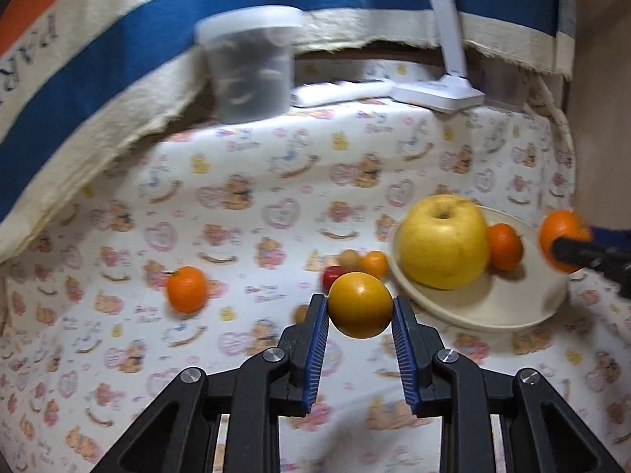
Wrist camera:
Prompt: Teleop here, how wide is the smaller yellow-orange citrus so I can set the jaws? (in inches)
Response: 1.1

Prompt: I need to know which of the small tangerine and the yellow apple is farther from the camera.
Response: small tangerine

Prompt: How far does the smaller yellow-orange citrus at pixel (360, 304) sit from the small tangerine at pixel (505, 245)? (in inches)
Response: 7.6

